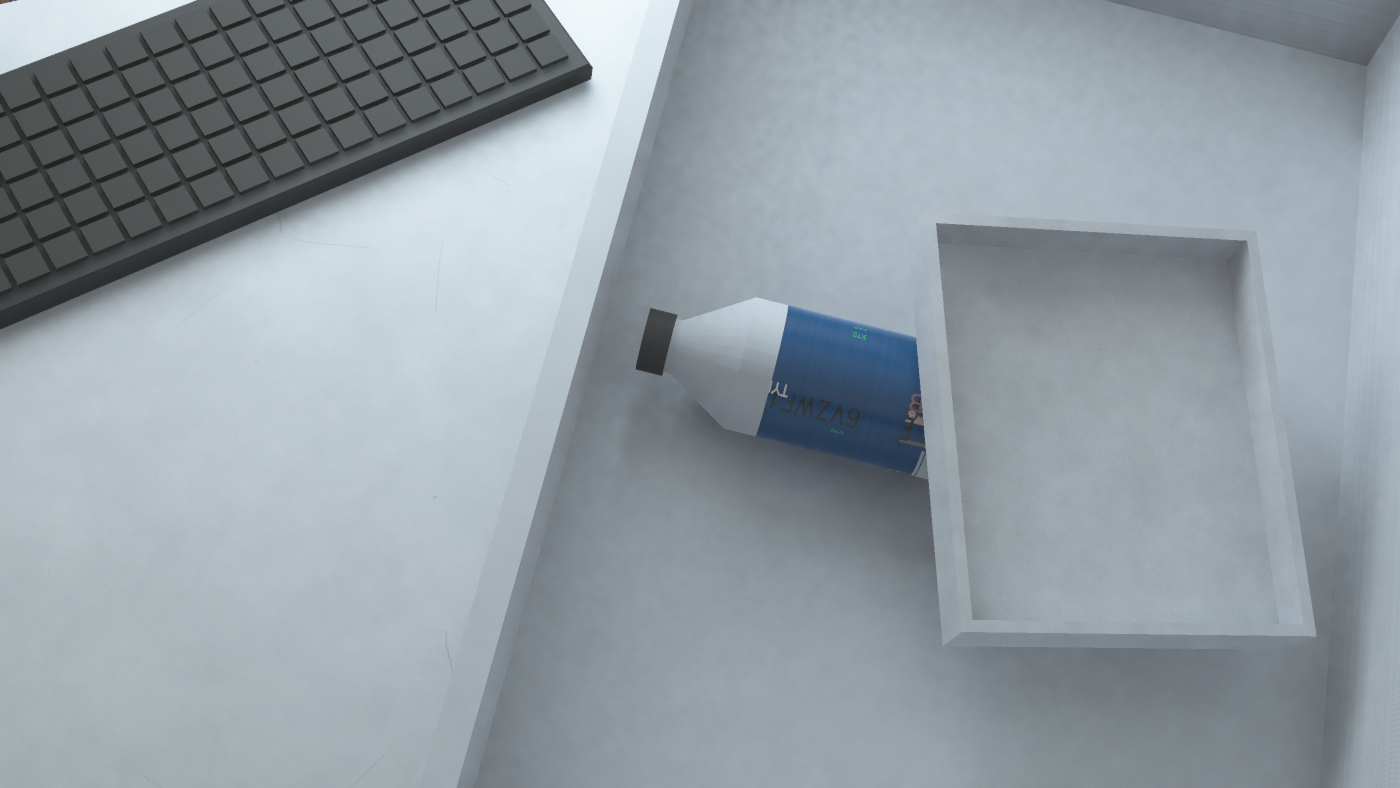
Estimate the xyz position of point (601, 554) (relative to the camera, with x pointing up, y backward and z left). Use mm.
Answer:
(-74, -993, 46)

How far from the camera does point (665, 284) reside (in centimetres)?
107.1

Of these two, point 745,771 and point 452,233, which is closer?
point 745,771

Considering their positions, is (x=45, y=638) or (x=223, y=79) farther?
(x=223, y=79)

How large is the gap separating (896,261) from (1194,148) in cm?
18.8

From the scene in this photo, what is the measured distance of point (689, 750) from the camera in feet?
3.123

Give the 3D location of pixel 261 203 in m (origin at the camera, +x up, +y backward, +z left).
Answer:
(0.093, -1.052, 0.215)

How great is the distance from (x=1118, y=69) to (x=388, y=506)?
1.558 feet

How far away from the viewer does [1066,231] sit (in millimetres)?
1001

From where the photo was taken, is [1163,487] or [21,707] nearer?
[21,707]

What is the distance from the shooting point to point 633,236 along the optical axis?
1.082 meters

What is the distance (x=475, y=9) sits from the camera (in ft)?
3.683

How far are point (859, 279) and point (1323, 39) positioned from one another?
316 millimetres

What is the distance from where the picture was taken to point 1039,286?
1011 mm

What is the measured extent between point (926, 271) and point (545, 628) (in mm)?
237

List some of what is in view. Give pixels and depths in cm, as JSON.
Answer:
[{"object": "keyboard", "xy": [241, 122], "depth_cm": 107.0}, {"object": "bottle", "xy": [798, 379], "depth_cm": 98.4}]

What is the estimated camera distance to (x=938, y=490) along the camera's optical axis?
95.3 centimetres

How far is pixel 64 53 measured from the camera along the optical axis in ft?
3.541
